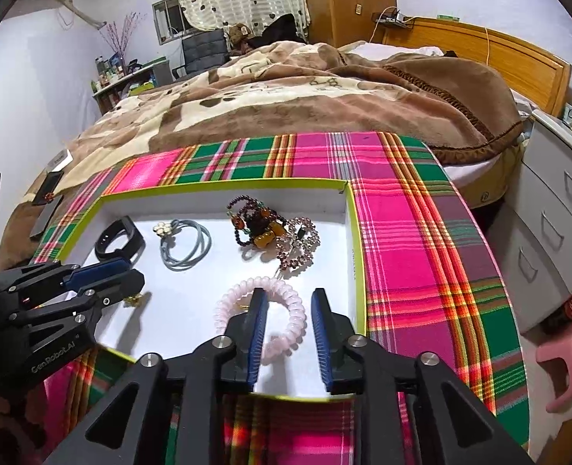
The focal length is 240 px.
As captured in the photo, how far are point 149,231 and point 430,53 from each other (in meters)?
1.504

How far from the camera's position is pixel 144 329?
143mm

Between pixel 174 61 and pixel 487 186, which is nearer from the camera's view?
pixel 487 186

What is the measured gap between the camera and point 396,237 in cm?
17.7

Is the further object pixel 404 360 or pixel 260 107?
pixel 260 107

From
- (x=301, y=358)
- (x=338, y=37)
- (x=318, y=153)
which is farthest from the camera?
(x=338, y=37)

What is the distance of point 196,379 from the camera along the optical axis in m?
0.058

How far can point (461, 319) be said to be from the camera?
4.83 inches

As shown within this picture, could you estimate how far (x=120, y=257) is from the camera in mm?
175

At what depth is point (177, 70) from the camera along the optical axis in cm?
180.9

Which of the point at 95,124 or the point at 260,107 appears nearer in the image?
the point at 260,107

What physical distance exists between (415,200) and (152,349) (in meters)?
0.255

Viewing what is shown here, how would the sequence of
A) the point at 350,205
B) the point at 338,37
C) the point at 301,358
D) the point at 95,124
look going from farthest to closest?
the point at 338,37 > the point at 95,124 > the point at 350,205 > the point at 301,358

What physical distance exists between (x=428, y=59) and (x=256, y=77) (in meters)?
0.671

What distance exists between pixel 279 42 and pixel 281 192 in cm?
134.8

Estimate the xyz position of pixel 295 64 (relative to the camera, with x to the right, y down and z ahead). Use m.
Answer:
(0.041, -0.758, 0.889)

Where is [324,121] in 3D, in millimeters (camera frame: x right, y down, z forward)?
(84, -245, 485)

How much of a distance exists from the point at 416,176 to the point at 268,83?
771 millimetres

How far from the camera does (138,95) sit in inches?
42.93

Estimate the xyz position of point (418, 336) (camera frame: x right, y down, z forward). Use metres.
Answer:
(0.083, 0.065, 0.124)

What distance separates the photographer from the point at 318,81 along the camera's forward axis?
0.732 m

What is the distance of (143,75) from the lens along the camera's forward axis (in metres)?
1.635
